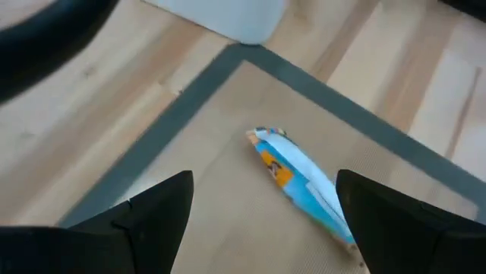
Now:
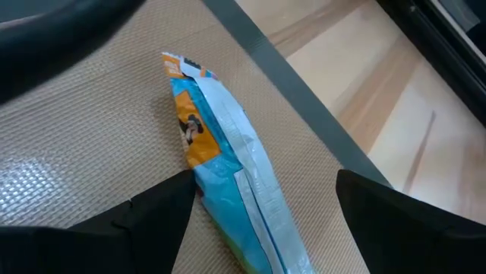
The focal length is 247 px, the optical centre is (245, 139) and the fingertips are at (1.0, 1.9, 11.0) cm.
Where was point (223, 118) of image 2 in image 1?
[289, 157]
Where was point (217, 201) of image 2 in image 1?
[302, 200]
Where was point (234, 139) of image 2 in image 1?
[298, 166]
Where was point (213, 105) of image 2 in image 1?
[281, 152]
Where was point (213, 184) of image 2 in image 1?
[296, 193]
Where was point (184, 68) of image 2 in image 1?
[258, 135]
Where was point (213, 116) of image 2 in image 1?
[283, 157]
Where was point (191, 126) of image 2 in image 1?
[274, 166]
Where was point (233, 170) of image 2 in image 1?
[304, 183]
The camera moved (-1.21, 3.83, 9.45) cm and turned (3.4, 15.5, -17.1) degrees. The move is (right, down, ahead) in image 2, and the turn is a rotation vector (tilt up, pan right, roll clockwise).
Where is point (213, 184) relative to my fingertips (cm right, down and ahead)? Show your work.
In image 1: (296, 193)
Lens distortion: small
Without the rotation = (296, 193) rotated by (-3.4, -15.5, 17.1) degrees = (209, 211)
Disparity in y = 211 - 184 = 27 px
Pixels from centre = 211 - 139 = 72 px
Depth = (focal length * move down - pixels from centre * move ahead) / disparity = (247 * 3.83 - 72 * 9.45) / 27 = (946.01 - 680.4) / 27 = 265.61 / 27 = 9.8 cm
Right of the camera = (x - centre x) * depth / focal length = (213 - 245) * 9.8 / 247 = -1.3 cm
Down from the camera = (y - centre y) * depth / focal length = (184 - 139) * 9.8 / 247 = 1.8 cm
From the fingertips = (right, down, depth) - fingertips = (-1.3, 1.8, 9.8) - (1.0, 1.9, 11.0) = (-2.3, -0.1, -1.2) cm
Would the fingertips close on that exact spot? maybe
